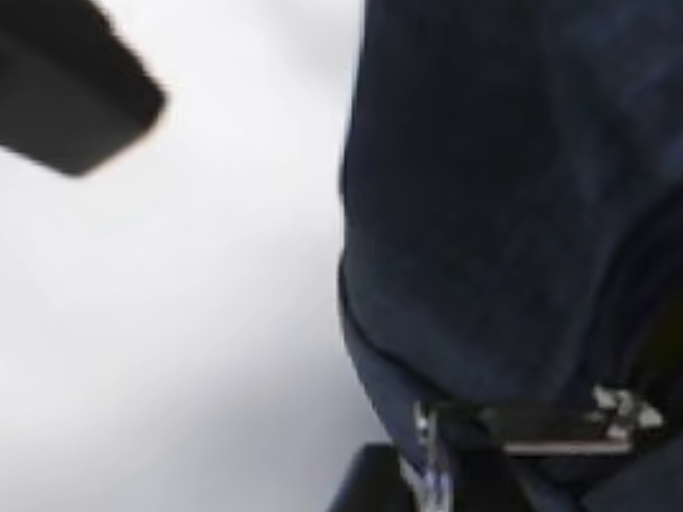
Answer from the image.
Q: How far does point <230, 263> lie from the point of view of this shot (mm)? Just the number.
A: 284
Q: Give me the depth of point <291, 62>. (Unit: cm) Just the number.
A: 30.3
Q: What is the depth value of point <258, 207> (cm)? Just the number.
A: 28.9
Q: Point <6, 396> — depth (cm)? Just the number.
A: 27.7
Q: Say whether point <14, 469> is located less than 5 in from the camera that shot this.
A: No
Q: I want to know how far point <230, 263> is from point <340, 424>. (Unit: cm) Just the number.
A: 4.5
